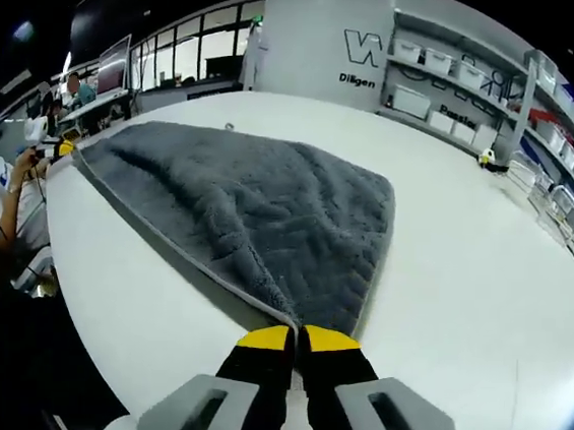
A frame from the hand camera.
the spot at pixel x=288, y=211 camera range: 8.4 inches
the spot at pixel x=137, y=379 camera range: 3.2 inches
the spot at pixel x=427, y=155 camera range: 19.9 inches
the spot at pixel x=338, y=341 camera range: 3.3 inches
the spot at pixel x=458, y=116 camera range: 67.2 inches
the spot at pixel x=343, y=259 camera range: 6.4 inches
